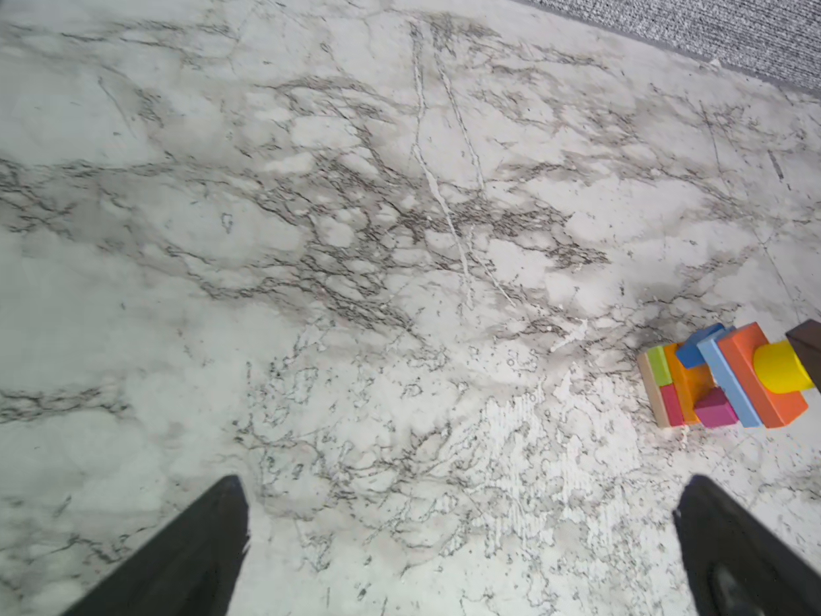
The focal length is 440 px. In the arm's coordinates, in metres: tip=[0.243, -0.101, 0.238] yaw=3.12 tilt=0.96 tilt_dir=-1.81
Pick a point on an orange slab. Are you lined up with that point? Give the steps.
Orange slab: at (780, 409)
Spot straight below the gripper: (356, 491)
Offset right in the image ~ 0.258 m
Offset up in the image ~ 0.043 m
Image right, in the arm's axes = (cos(yaw), sin(yaw)) = (cos(3.12), sin(3.12)) = (-1.000, 0.022)
Image up, in the arm's axes = (-sin(yaw), cos(yaw)) = (-0.022, -1.000)
Move = offset right * image right + offset up * image up = 0.258 * (-1.000, 0.022) + 0.043 * (-0.022, -1.000) = (-0.259, -0.037) m
Target = tip + move = (0.243, -0.101) + (-0.259, -0.037) = (-0.016, -0.138) m
Distance to move = sqrt((-0.259)**2 + (-0.037)**2) = 0.262 m
Lined up (within 0.02 m)? 0.262 >= 0.02, so no
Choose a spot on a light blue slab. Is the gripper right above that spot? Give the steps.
Light blue slab: at (718, 365)
Spot straight below the gripper: (356, 491)
Offset right in the image ~ 0.238 m
Offset up in the image ~ 0.073 m
Image right, in the arm's axes = (cos(yaw), sin(yaw)) = (cos(3.12), sin(3.12)) = (-1.000, 0.022)
Image up, in the arm's axes = (-sin(yaw), cos(yaw)) = (-0.022, -1.000)
Move = offset right * image right + offset up * image up = 0.238 * (-1.000, 0.022) + 0.073 * (-0.022, -1.000) = (-0.240, -0.068) m
Target = tip + move = (0.243, -0.101) + (-0.240, -0.068) = (0.003, -0.169) m
Distance to move = sqrt((-0.240)**2 + (-0.068)**2) = 0.249 m
Lined up (within 0.02 m)? 0.249 >= 0.02, so no
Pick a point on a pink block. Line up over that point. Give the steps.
Pink block: at (714, 409)
Spot straight below the gripper: (356, 491)
Offset right in the image ~ 0.246 m
Offset up in the image ~ 0.048 m
Image right, in the arm's axes = (cos(yaw), sin(yaw)) = (cos(3.12), sin(3.12)) = (-1.000, 0.022)
Image up, in the arm's axes = (-sin(yaw), cos(yaw)) = (-0.022, -1.000)
Move = offset right * image right + offset up * image up = 0.246 * (-1.000, 0.022) + 0.048 * (-0.022, -1.000) = (-0.247, -0.043) m
Target = tip + move = (0.243, -0.101) + (-0.247, -0.043) = (-0.004, -0.144) m
Distance to move = sqrt((-0.247)**2 + (-0.043)**2) = 0.251 m
Already lined up (within 0.02 m)? 0.251 >= 0.02, so no
